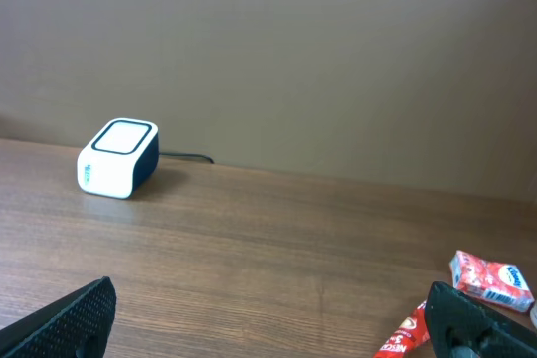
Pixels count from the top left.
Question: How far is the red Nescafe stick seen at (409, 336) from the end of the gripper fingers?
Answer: 25.3 cm

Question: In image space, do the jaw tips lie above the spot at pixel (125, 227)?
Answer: no

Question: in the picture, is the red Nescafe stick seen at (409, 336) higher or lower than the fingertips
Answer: lower

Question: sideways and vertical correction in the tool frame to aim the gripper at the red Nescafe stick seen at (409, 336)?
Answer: right 12.3 cm; down 17.7 cm

